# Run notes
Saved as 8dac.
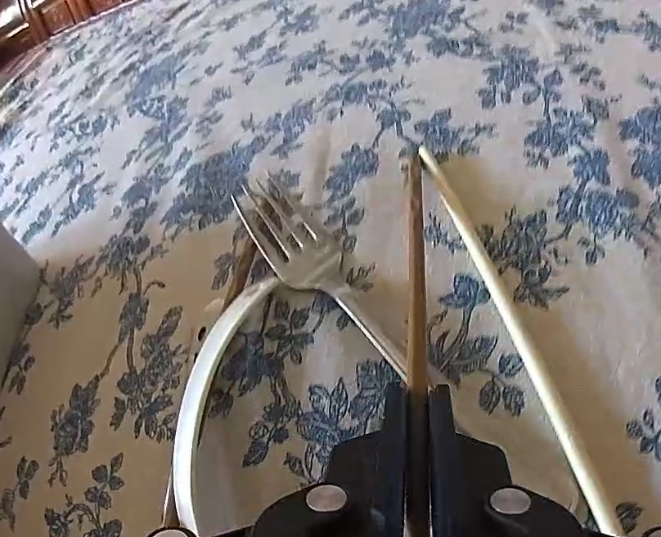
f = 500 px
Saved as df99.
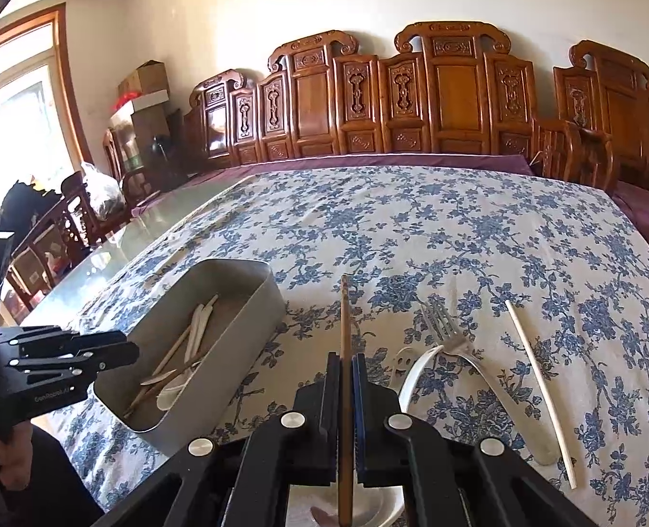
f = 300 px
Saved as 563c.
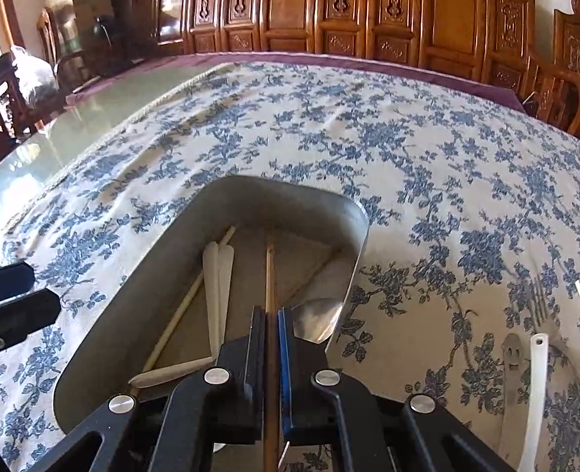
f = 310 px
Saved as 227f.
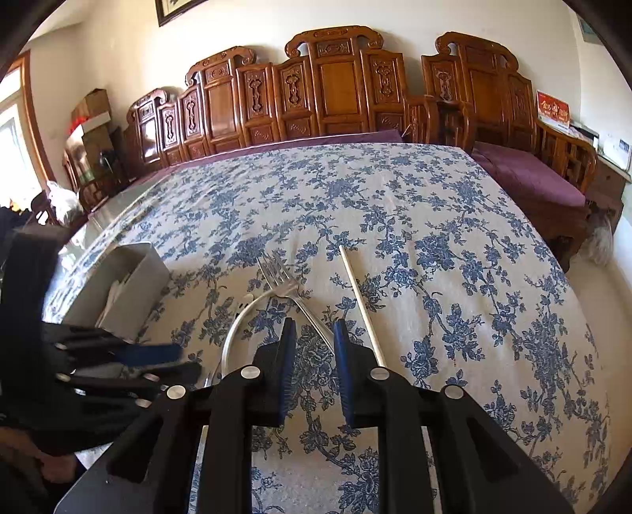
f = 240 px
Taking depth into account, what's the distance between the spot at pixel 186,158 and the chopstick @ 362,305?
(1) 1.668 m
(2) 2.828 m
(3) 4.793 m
(1)
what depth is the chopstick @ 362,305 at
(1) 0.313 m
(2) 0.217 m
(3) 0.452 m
(2)
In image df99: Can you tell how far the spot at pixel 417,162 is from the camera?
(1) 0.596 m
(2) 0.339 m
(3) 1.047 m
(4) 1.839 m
(3)
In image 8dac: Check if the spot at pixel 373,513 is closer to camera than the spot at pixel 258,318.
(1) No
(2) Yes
(2)
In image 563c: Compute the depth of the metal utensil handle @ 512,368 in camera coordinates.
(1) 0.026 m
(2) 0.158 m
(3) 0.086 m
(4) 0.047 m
(2)
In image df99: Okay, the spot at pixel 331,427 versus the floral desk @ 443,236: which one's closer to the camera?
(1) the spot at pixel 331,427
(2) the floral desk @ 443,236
(1)
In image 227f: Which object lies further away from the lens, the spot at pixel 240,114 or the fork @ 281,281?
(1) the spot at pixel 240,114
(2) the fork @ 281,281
(1)
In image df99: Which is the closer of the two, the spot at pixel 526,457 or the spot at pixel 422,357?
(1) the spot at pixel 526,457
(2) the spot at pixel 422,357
(1)
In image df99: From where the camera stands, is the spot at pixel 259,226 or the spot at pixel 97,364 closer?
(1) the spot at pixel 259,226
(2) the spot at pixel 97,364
(2)
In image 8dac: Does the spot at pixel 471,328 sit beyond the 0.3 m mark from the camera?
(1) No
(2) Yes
(1)
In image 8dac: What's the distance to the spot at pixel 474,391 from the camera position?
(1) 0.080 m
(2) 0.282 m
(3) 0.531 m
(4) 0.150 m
(4)
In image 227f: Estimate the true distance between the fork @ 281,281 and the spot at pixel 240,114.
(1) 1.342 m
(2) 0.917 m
(1)
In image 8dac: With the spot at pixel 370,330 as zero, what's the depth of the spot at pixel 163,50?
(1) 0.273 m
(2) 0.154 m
(1)
